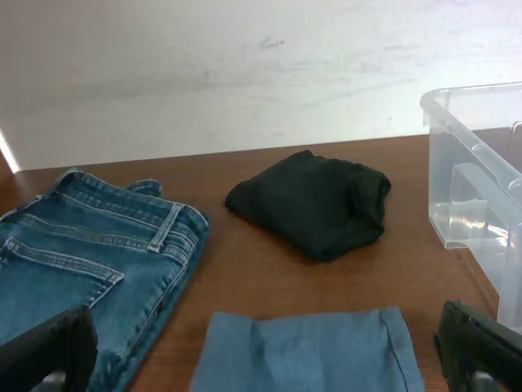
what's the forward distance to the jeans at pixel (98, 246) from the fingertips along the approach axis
8.7 inches

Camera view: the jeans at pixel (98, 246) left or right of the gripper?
left

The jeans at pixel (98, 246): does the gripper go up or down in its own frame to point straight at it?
down

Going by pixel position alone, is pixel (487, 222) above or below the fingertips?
above

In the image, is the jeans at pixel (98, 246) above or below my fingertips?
above

